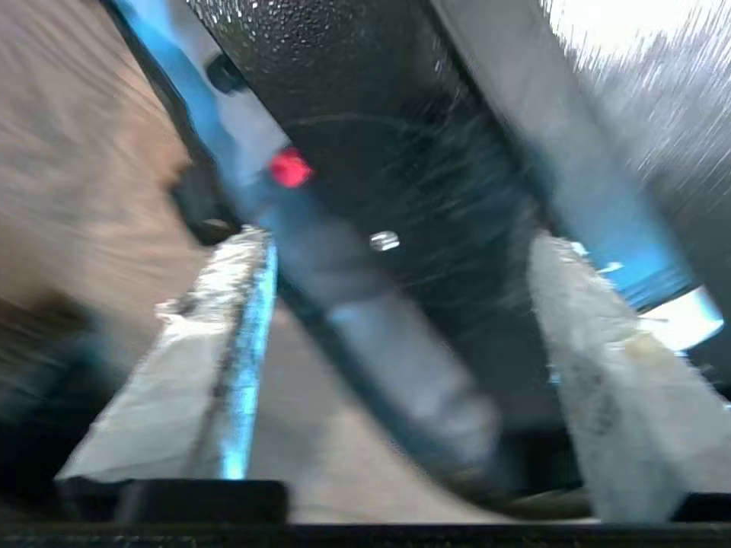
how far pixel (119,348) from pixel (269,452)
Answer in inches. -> about 6.4 in
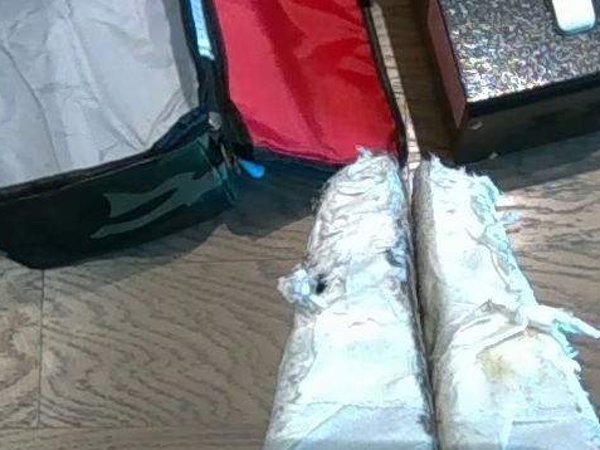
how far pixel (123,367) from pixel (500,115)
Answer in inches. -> about 13.2 in
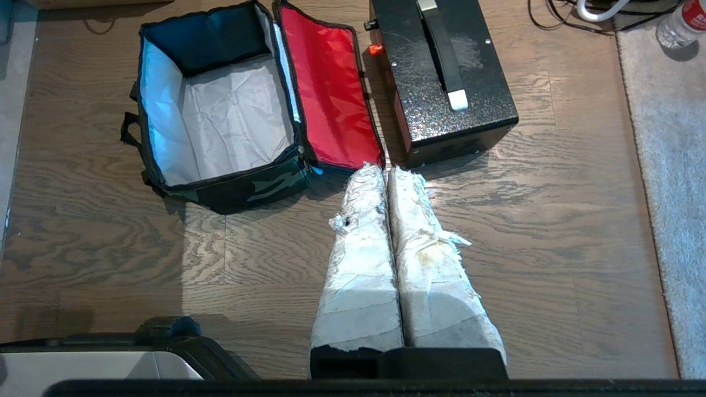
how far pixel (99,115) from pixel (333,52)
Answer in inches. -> about 18.5 in
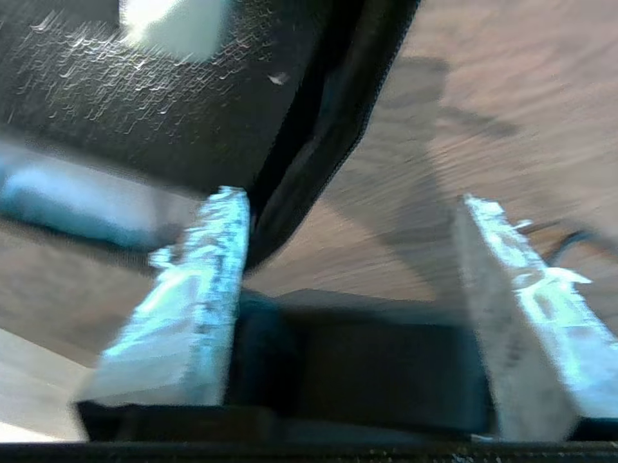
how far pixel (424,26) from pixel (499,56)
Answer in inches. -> about 1.9 in
